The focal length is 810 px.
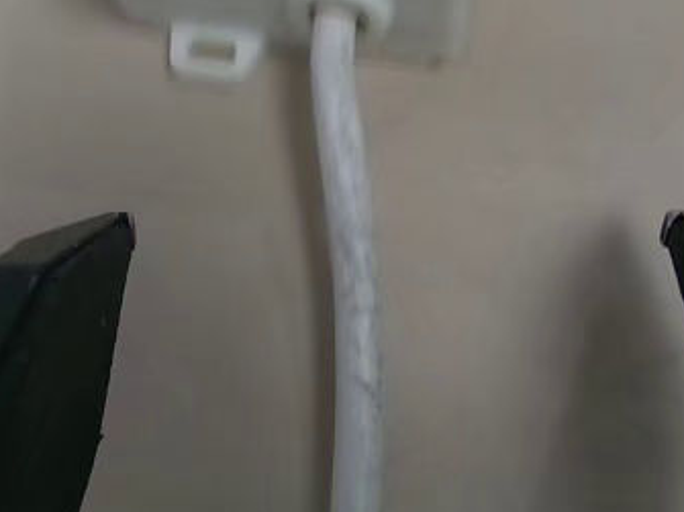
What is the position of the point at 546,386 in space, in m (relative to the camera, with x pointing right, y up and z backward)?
(0.028, -0.018, -0.114)

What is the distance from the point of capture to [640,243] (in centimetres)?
11.8

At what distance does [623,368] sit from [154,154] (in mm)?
79

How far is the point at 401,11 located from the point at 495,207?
0.03 m

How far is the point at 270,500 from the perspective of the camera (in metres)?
0.11

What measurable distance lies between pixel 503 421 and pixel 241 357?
3.8cm

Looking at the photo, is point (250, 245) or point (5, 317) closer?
point (5, 317)

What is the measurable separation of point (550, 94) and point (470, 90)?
0.01m

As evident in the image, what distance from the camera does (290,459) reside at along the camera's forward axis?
11.3cm

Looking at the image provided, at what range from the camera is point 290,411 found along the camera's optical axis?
0.379ft

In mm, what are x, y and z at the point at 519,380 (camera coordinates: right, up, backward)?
(25, -17, -114)

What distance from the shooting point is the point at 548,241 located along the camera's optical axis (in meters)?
0.12

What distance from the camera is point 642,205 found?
0.12 meters

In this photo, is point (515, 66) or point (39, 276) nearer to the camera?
point (39, 276)

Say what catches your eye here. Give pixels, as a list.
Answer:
- cord (348, 341)

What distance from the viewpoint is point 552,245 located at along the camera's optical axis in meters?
0.12

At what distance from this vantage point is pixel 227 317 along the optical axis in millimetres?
120
